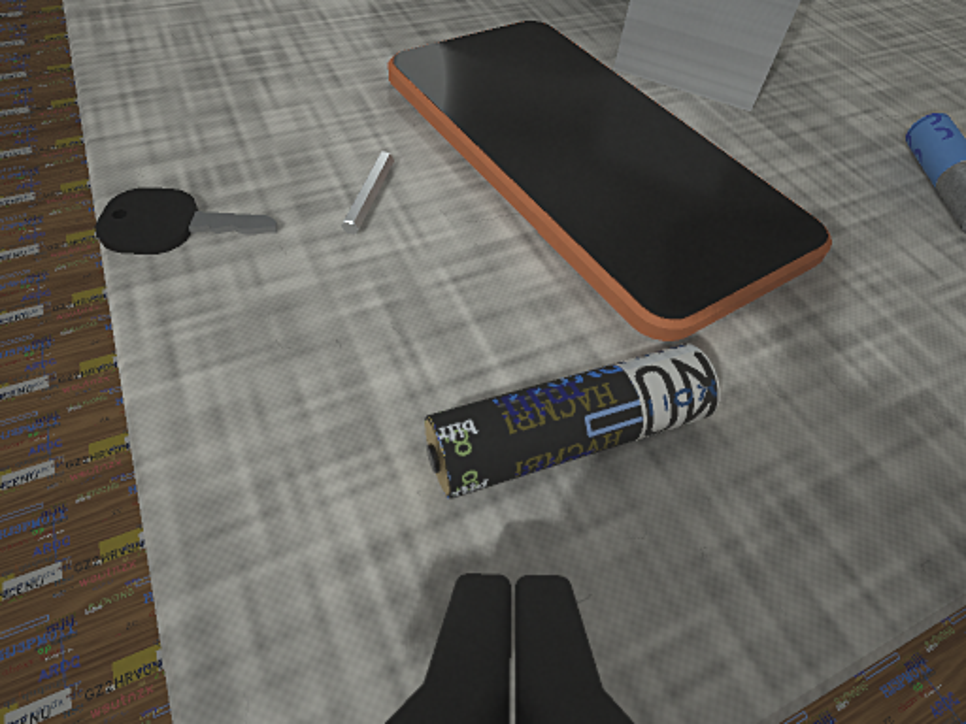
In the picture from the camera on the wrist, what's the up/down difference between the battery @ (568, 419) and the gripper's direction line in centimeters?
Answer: Up: 2.7 centimetres.
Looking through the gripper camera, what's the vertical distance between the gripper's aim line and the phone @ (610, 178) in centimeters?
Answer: Up: 8.5 centimetres.
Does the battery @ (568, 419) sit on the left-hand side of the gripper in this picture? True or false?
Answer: False.
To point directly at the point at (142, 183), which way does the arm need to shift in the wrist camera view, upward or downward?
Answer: Up.
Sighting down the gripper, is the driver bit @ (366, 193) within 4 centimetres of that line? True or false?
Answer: False.
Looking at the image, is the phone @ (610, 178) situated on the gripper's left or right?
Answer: Right.
